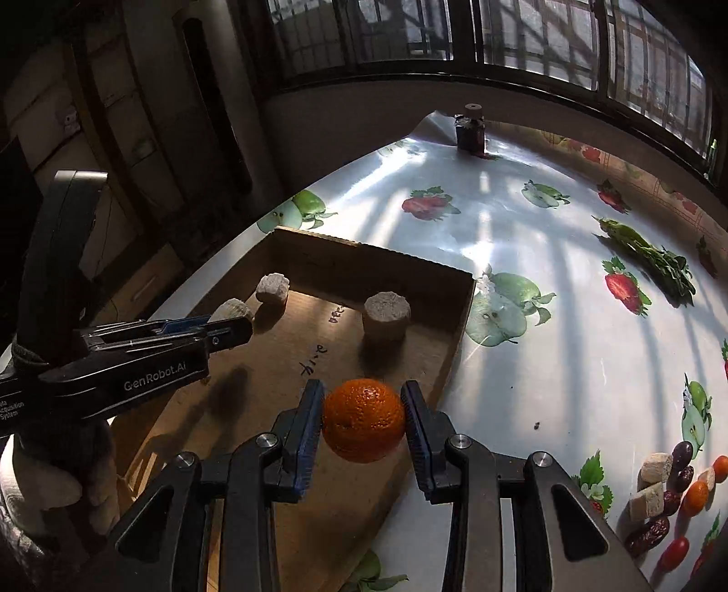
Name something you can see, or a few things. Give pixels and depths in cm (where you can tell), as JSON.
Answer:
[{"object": "orange", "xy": [364, 420], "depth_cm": 10.0}, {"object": "knitted cuff", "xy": [27, 359]}]

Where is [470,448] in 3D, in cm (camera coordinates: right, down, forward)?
(3.4, 4.1, 7.4)

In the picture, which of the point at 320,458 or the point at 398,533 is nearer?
the point at 398,533

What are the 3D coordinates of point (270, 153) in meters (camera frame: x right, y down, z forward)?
(-0.606, -1.088, 1.598)

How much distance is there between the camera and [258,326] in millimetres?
236

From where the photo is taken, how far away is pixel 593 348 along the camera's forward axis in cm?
17.4

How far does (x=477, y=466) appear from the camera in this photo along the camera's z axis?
6.5 cm

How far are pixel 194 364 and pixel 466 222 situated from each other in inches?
11.82

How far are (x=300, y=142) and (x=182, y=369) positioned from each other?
1.865 metres

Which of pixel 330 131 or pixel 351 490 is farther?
pixel 330 131

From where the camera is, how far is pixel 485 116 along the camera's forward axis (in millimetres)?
849

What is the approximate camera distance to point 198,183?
4.870 ft

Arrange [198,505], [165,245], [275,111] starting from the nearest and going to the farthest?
[198,505]
[165,245]
[275,111]

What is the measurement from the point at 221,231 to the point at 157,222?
0.517 m

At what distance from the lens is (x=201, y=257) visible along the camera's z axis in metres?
1.479

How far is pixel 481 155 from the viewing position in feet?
1.395

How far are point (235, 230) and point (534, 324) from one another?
1710 mm

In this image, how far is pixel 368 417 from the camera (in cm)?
10.1
